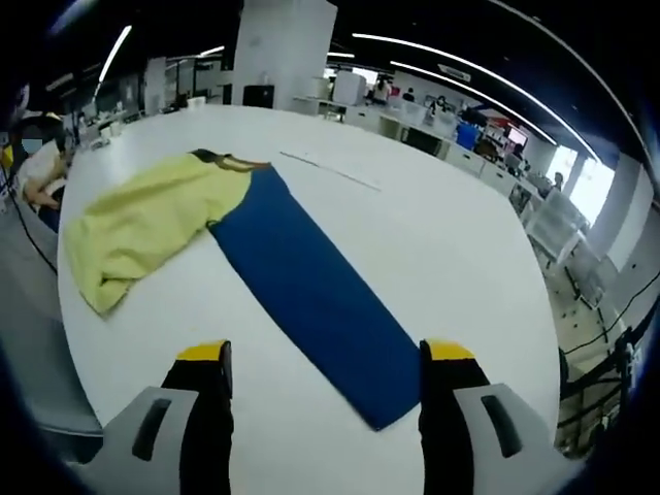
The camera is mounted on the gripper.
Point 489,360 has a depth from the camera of 17 cm.
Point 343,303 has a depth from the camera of 22 cm.
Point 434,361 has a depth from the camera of 8 cm.
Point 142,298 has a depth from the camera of 17 cm.
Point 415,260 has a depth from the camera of 29 cm.
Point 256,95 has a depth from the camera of 218 cm.
